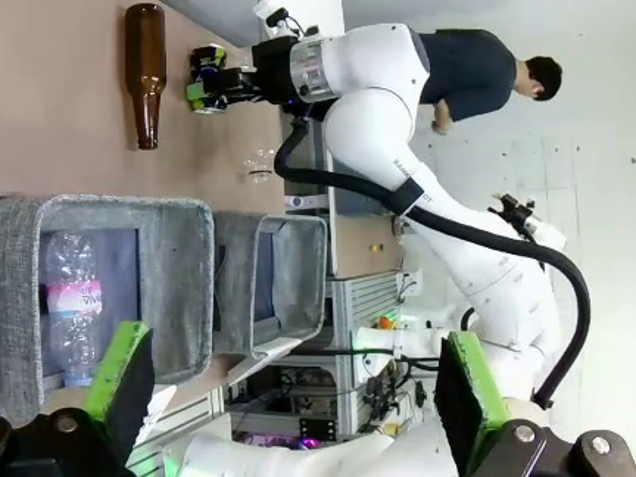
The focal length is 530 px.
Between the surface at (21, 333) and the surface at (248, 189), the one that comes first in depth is the surface at (21, 333).
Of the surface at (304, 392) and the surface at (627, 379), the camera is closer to the surface at (304, 392).
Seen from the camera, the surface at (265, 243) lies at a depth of 3.3 feet.
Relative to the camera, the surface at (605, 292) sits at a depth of 10.0 feet.
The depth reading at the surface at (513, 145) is 10.7 feet.
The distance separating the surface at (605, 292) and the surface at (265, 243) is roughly 9.3 feet.
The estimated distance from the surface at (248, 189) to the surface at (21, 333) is 2.0 feet.
